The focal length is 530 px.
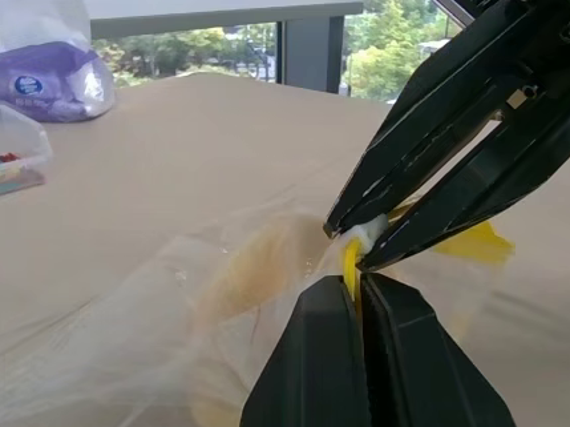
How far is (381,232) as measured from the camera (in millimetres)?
114

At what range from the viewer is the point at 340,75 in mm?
1014

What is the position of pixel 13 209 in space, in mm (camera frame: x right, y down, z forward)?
(-193, -2, 379)

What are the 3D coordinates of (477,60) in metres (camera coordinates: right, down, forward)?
(0.046, -0.036, 0.127)

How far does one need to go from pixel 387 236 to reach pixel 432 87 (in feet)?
0.132

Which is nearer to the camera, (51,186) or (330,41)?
(51,186)

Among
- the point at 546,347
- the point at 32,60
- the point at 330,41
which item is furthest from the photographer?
the point at 330,41

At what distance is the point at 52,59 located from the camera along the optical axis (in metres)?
0.545

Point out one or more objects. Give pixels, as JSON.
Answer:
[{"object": "clear plastic bag", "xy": [130, 366]}]

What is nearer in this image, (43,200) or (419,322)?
(419,322)

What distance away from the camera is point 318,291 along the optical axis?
3.41 inches

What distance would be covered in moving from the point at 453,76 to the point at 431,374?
0.084 metres

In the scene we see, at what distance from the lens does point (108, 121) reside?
562mm

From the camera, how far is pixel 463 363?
0.068 meters

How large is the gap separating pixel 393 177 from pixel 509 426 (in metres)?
0.068

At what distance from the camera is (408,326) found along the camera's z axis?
0.073 meters

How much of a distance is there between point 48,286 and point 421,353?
26.5 cm

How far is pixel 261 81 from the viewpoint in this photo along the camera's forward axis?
2.386 feet
